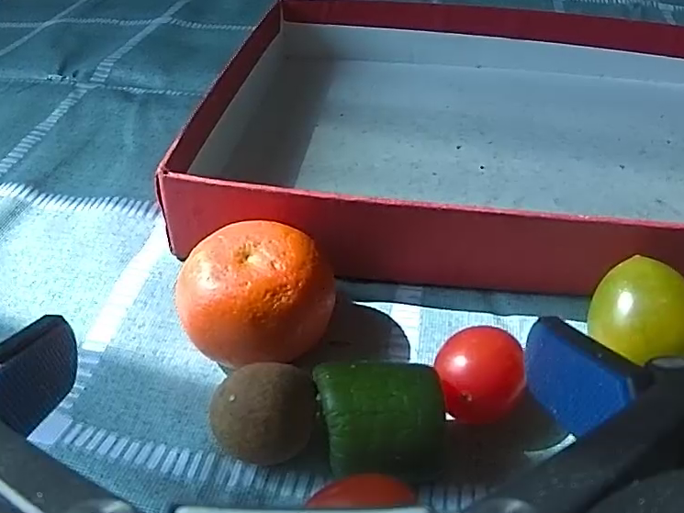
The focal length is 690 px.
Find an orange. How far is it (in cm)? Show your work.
Position in the image: (255, 291)
Endpoints: (174, 300), (334, 284)
Size in the image = √((334 - 174)² + (300 - 284)²) = 161 px
Real size ≈ 4.4 cm
Distance = focal length × real size / size in the image = 690 × 4.4 / 161 = 18.9 cm
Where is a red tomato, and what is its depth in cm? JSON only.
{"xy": [480, 365], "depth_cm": 16.1}
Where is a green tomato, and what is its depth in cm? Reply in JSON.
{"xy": [643, 307], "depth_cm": 16.5}
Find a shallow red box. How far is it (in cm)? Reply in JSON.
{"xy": [510, 150], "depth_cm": 28.5}
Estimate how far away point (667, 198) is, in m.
0.253
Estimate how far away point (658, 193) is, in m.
0.256
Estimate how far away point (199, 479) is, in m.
0.152
